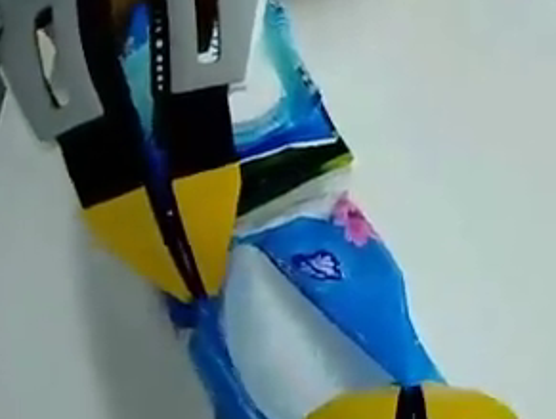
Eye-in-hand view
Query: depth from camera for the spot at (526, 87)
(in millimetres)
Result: 230
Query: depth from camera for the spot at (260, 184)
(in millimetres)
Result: 178
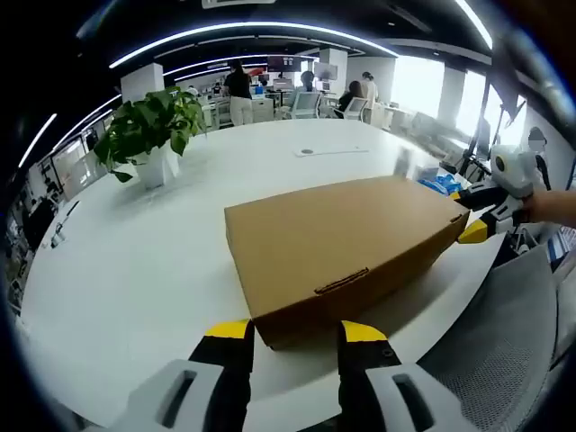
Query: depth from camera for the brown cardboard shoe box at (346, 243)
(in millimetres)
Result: 146
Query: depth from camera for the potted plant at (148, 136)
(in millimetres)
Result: 312
